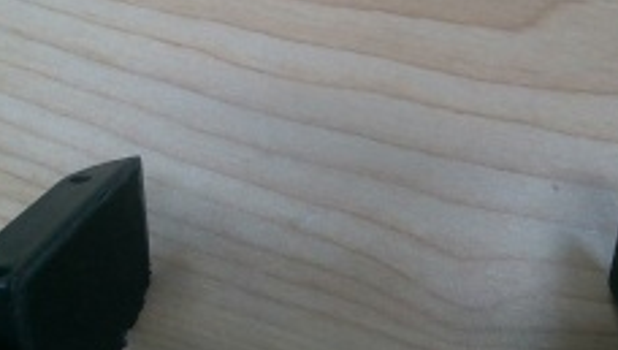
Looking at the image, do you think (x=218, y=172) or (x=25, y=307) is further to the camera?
(x=218, y=172)

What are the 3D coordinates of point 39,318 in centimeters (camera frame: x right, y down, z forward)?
(-3.0, 1.6, 6.6)

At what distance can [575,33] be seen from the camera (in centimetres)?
12.5

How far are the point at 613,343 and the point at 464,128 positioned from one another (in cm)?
4.6

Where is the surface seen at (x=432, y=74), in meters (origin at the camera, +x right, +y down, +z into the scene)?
(0.026, -0.021, 0.121)

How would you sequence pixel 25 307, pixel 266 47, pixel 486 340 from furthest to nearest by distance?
pixel 266 47 > pixel 486 340 > pixel 25 307

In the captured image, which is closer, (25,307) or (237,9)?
(25,307)

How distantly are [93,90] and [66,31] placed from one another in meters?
0.018

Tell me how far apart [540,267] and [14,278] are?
0.274 ft

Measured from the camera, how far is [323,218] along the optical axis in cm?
10.9

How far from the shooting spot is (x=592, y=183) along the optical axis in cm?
11.0

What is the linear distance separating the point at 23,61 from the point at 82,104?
1.8 centimetres

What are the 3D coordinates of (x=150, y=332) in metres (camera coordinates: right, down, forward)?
(-0.027, 0.027, 0.102)

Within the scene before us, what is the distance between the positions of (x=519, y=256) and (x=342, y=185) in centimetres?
3.4

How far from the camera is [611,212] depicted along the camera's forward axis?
10.8 cm

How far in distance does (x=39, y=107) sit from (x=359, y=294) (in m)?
0.074

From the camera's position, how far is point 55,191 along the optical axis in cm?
8.2

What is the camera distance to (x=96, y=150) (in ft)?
0.380

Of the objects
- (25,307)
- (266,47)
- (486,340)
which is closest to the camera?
(25,307)

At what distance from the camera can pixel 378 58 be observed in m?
0.123

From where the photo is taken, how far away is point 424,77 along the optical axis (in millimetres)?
121

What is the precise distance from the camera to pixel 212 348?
0.101 meters
